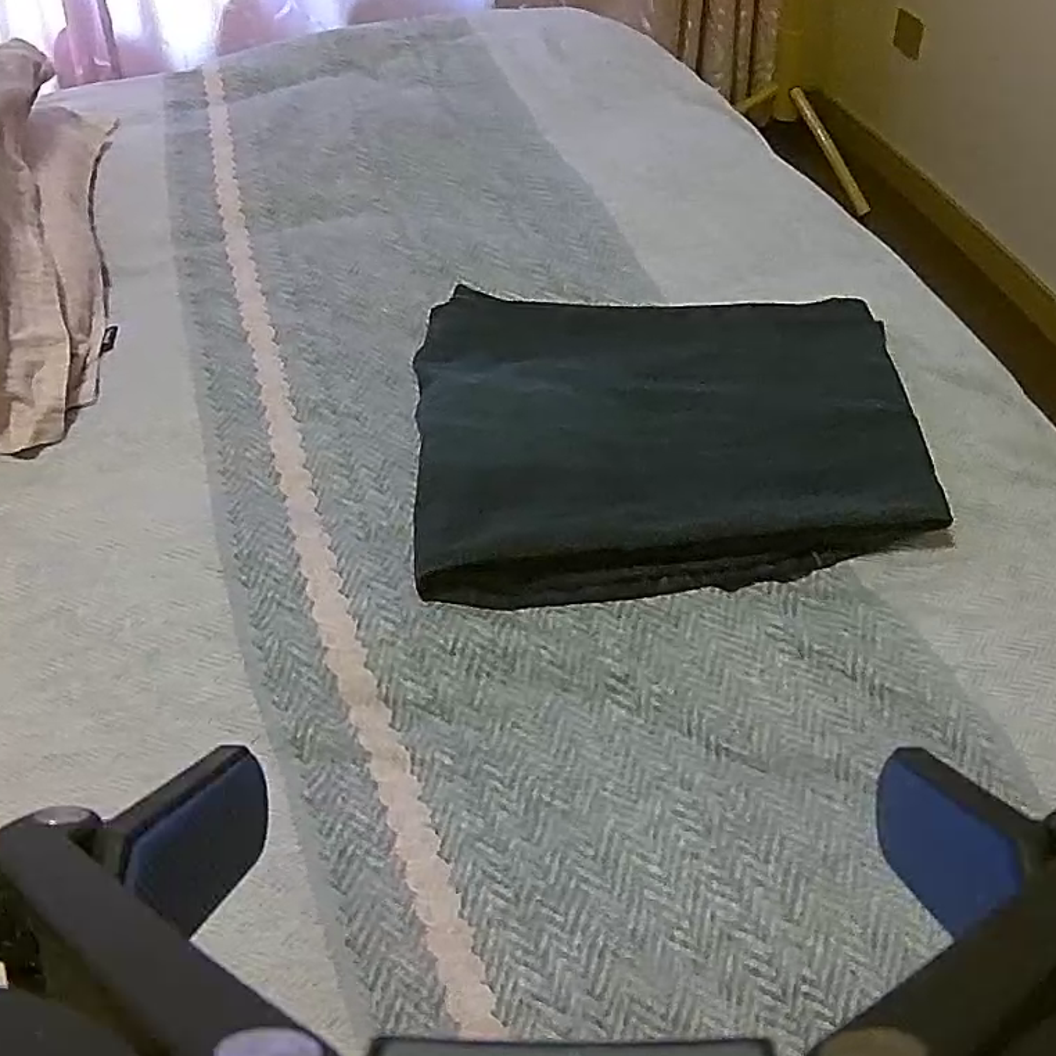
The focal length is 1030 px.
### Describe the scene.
A gripper with blue-padded fingers faces a bed covered with a pale, grey-green herringbone-patterned cover that has a pink stripe. A dark folded cloth lies on it, and a pinkish-beige fabric item is at the left edge. Sheer curtains are at the far end, and a plain wall is on the right.

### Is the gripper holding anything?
No, it's empty.

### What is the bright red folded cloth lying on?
The folded cloth is dark, not red; it's on a bed.

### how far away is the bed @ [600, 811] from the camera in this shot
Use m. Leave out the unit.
0.535

